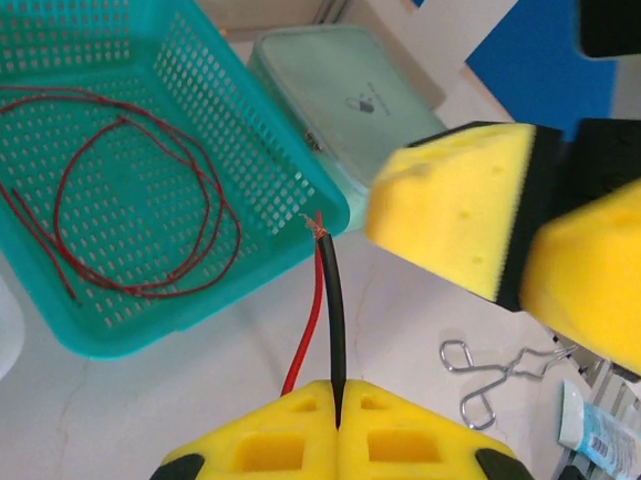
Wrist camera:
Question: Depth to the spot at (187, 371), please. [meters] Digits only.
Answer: 0.381

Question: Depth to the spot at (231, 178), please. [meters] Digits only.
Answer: 0.488

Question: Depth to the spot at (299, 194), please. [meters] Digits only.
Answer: 0.439

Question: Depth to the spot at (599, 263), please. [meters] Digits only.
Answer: 0.063

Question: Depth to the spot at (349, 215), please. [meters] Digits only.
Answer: 0.414

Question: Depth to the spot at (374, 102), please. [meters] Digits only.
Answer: 0.559

